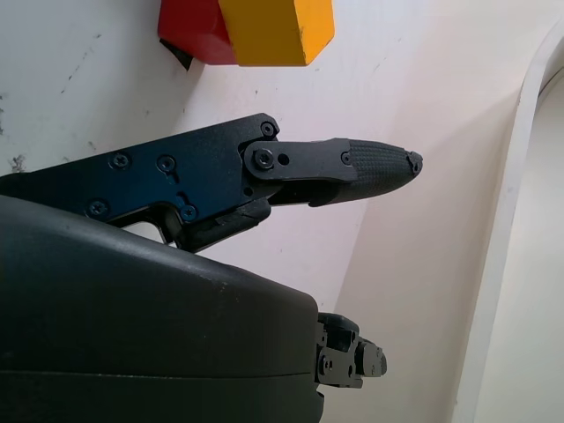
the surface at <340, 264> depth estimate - 62.9 centimeters
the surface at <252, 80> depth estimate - 31.0 centimeters
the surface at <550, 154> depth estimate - 66.9 centimeters
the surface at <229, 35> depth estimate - 20.5 centimeters
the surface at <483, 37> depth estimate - 74.8 centimeters
